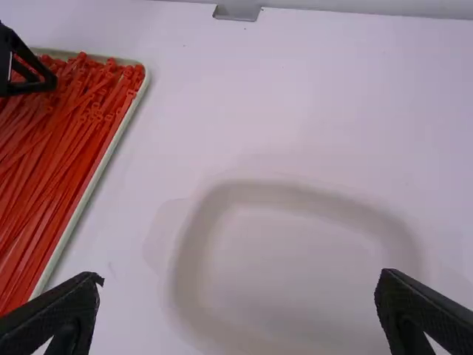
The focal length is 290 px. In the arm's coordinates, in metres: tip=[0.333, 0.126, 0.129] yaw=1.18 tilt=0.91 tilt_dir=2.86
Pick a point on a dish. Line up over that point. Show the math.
Dish: pixel (295, 252)
Spot straight below the gripper: (267, 307)
Offset right in the image ≈ 0.027 m
Offset up in the image ≈ 0.045 m
Image right, in the arm's axes = (cos(yaw), sin(yaw)) = (cos(1.18), sin(1.18)) = (0.381, 0.925)
Image up, in the arm's axes = (-sin(yaw), cos(yaw)) = (-0.925, 0.381)
Move = offset right × image right + offset up × image up = 0.027 × (0.381, 0.925) + 0.045 × (-0.925, 0.381) = (-0.031, 0.042) m
Goal = tip + move = (0.333, 0.126) + (-0.031, 0.042) = (0.302, 0.168) m
Distance to move = √((-0.031)² + 0.042²) = 0.052 m
Already lined up (within 0.02 m)? 0.052 ≥ 0.02, so no
